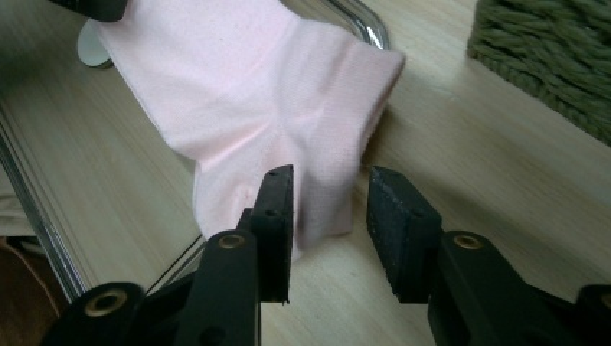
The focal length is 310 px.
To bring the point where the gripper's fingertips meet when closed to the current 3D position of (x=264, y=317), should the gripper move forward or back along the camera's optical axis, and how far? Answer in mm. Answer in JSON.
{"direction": "forward", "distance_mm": 20}

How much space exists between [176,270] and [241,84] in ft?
0.30

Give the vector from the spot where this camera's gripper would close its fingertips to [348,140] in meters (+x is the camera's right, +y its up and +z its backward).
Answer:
(0.004, 0.016, 0.017)

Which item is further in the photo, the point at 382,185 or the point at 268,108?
the point at 268,108

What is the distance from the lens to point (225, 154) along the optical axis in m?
0.13

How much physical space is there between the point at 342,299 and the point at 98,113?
0.560 feet

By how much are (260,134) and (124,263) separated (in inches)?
4.14

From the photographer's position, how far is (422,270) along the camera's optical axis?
0.07 metres

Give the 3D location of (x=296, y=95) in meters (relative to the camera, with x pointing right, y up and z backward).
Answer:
(-0.003, 0.030, -0.123)

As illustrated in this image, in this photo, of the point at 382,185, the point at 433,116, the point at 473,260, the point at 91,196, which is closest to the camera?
the point at 473,260

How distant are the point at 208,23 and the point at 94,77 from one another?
3.54 inches

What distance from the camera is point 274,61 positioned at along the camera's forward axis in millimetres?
128

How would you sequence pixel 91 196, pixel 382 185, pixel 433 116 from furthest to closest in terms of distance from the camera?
pixel 91 196 → pixel 433 116 → pixel 382 185

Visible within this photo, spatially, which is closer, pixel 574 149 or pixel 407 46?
pixel 574 149

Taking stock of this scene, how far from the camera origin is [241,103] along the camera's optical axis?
0.433 feet

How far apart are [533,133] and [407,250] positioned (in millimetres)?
75

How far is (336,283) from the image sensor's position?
125 millimetres

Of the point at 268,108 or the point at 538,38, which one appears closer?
the point at 538,38

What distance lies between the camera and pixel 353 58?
0.318ft

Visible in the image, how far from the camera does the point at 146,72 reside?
0.525ft

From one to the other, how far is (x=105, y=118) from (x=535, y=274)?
0.22 m

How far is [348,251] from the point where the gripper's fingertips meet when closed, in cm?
2.9

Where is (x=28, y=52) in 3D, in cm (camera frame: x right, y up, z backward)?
(-19.0, 8.3, -21.4)

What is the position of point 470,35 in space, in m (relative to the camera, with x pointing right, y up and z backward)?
(0.058, 0.049, -0.110)

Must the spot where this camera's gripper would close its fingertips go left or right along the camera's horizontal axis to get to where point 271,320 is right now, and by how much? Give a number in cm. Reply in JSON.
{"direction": "left", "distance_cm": 2.3}

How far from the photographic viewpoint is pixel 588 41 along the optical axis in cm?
7.5

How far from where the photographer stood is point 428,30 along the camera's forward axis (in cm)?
12.6
